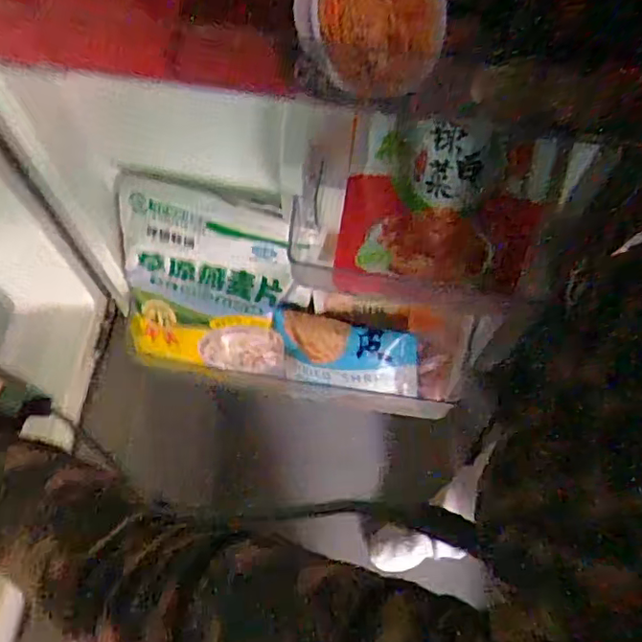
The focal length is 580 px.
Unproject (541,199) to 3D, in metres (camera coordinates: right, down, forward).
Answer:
(0.151, -0.083, 0.395)

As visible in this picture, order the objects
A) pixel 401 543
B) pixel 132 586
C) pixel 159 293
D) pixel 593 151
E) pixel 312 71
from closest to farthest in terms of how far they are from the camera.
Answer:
pixel 312 71
pixel 132 586
pixel 593 151
pixel 159 293
pixel 401 543

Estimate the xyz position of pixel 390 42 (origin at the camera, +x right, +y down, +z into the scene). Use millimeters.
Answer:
(29, -116, 240)

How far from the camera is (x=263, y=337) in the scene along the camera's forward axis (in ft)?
1.989

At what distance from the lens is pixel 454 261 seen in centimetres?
42.7

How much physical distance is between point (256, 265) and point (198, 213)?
77 millimetres

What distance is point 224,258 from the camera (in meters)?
0.562

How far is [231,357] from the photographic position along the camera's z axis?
24.51 inches

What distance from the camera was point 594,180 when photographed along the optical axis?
38.5cm

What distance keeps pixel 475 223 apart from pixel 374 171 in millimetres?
81

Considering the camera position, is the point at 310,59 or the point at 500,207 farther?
the point at 500,207

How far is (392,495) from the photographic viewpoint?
1133mm

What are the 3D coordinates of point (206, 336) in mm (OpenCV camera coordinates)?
(-119, 16, 601)

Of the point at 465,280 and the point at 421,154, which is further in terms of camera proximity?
the point at 465,280

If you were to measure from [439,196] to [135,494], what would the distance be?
286 mm

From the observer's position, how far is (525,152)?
37.3 centimetres

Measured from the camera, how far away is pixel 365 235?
422mm

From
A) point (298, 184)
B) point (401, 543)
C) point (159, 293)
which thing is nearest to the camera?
point (298, 184)

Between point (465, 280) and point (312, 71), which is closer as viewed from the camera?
point (312, 71)

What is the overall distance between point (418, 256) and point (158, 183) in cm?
24.7

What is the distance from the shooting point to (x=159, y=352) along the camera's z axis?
62.0 centimetres

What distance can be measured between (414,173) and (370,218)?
0.045 m

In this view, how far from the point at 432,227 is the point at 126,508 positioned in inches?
10.99
